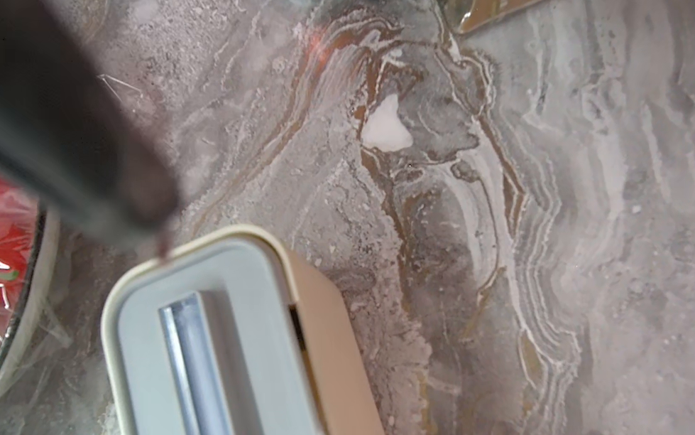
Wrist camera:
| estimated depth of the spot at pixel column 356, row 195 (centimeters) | 18.0 |
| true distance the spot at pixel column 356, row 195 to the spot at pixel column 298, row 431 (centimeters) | 9.4 |
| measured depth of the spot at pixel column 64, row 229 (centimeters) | 20.7 |
